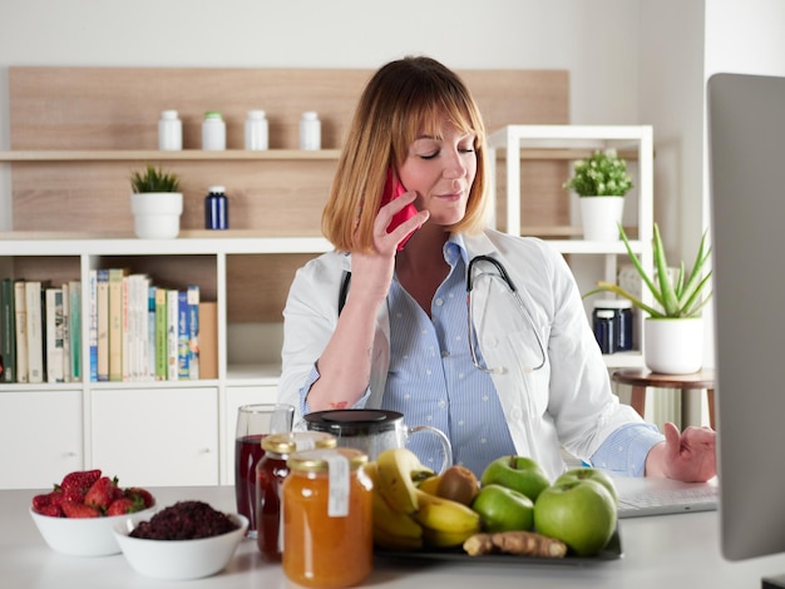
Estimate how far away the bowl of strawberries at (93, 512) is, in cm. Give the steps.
Edges: (30, 506), (155, 506)
True size ≈ 15.2 cm
Size in the image = 155 - 30 = 125 px
Focal length ≈ 1030 px
Depth = focal length · true size / size in the image = 1030 · 15.2 / 125 = 125.2 cm
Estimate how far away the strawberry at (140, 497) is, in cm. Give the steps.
Edges: (127, 497), (154, 497)
True size ≈ 3.5 cm
Size in the image = 154 - 127 = 27 px
Depth = focal length · true size / size in the image = 1030 · 3.5 / 27 = 133.5 cm
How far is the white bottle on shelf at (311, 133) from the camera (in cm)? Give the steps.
Edges: (310, 111), (310, 151)
True size ≈ 13.6 cm
Size in the image = 151 - 111 = 40 px
Depth = focal length · true size / size in the image = 1030 · 13.6 / 40 = 350.2 cm
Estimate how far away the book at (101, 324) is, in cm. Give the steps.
Edges: (103, 269), (102, 380)
True size ≈ 35.7 cm
Size in the image = √((103 - 102)² + (380 - 269)²) = 111 px
Depth = focal length · true size / size in the image = 1030 · 35.7 / 111 = 331.3 cm
